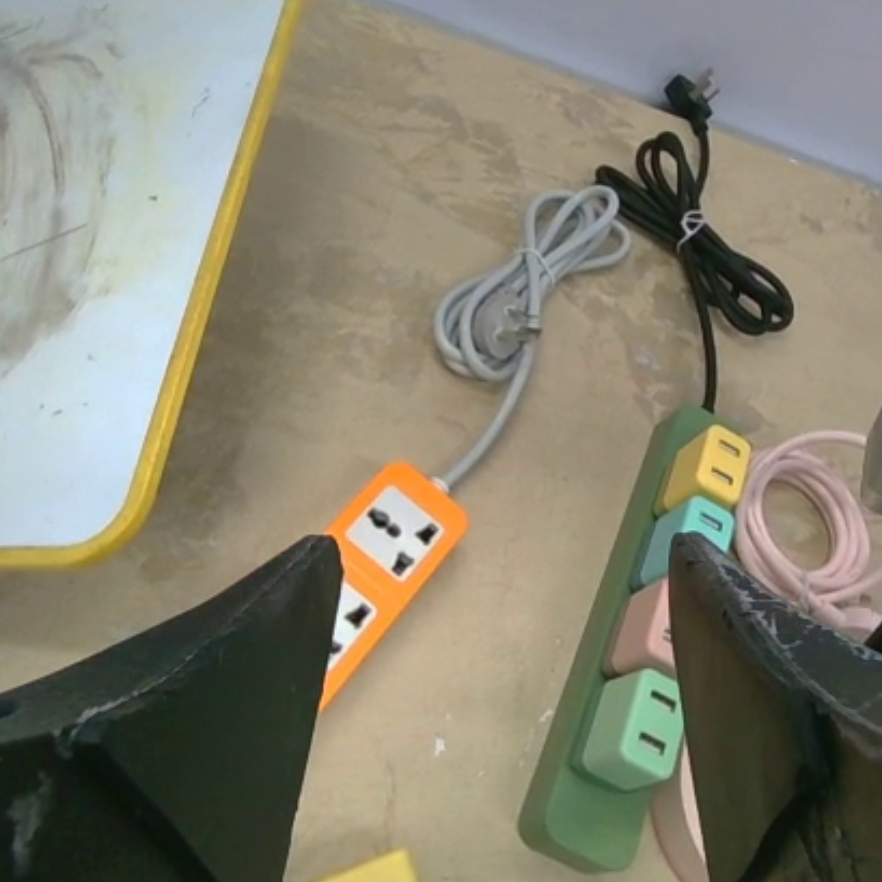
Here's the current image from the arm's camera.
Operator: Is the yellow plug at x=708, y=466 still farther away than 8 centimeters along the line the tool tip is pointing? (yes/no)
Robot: yes
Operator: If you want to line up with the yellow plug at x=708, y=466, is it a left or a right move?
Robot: Hmm, right.
